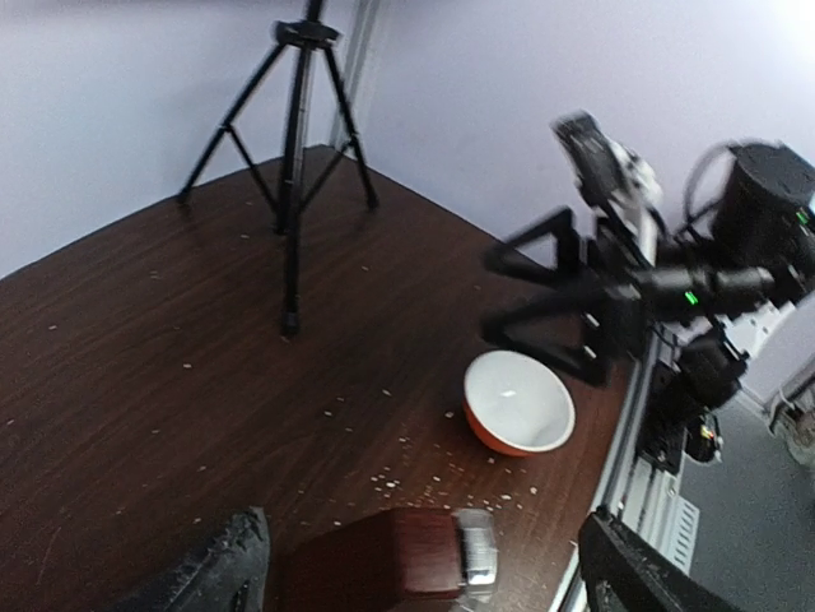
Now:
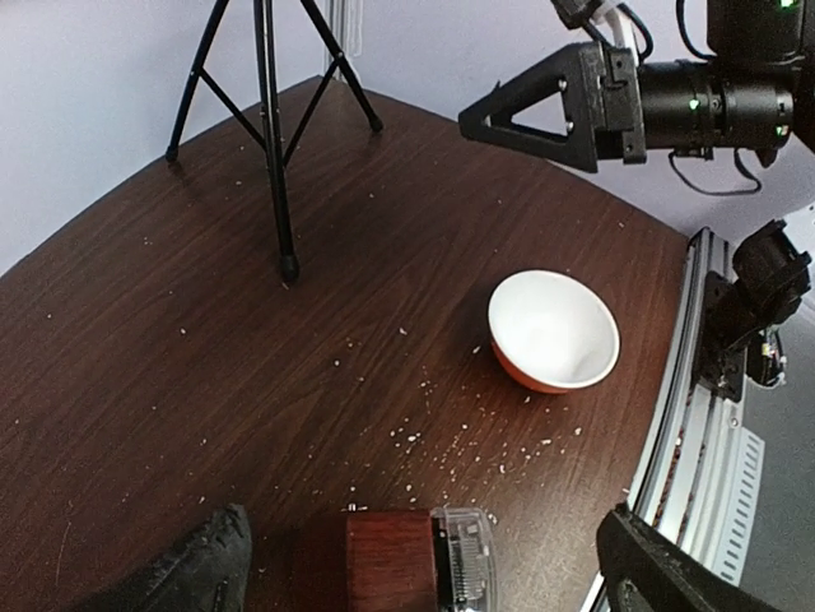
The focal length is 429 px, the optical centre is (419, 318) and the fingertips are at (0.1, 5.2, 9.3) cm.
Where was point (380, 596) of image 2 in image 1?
[419, 565]
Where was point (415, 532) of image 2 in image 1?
[442, 522]
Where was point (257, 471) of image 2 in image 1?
[251, 500]
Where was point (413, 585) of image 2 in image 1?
[442, 559]
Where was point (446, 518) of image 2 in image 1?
[461, 517]
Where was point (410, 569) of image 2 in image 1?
[440, 547]
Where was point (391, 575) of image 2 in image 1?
[427, 551]
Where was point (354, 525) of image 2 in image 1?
[398, 515]
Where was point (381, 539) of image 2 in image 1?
[418, 525]
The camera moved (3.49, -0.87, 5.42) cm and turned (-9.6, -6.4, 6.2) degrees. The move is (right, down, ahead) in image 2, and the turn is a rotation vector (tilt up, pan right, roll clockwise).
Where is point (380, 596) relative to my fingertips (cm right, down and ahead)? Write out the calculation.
In image 1: (419, 565)
Lens distortion: large, but it mostly cancels out here
Without the rotation = (419, 565) rotated by (9.6, 6.4, -6.2) degrees = (487, 475)
Parallax in y = 475 - 596 = -121 px
Pixels from centre = 475 - 318 = 157 px
Depth = (focal length · move down - pixels from centre · move ahead) / parallax = (429 · (-0.87) - 157 · 5.42) / (-121) = (-373.23 - 850.94) / (-121) = -1224.17 / (-121) = 10.1 cm
Right of the camera ≈ -1.1 cm
Down from the camera ≈ 7.6 cm
Offset = (right, down, depth) - fingertips = (-1.1, 7.6, 10.1) - (0.1, 5.2, 9.3) = (-1.2, 2.4, 0.8) cm
Between the fingers? no
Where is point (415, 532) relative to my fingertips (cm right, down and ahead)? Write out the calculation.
In image 1: (442, 522)
Lens distortion: large, but it mostly cancels out here
Without the rotation = (442, 522) rotated by (9.6, 6.4, -6.2) degrees = (505, 436)
Parallax in y = 436 - 532 = -96 px
Pixels from centre = 436 - 318 = 118 px
Depth = (focal length · move down - pixels from centre · move ahead) / parallax = (429 · (-0.87) - 118 · 5.42) / (-96) = (-373.23 - 639.56) / (-96) = -1012.79 / (-96) = 10.5 cm
Right of the camera ≈ -0.1 cm
Down from the camera ≈ 5.7 cm
Offset = (right, down, depth) - fingertips = (-0.1, 5.7, 10.5) - (0.1, 5.2, 9.3) = (-0.2, 0.5, 1.2) cm
Between the fingers? maybe
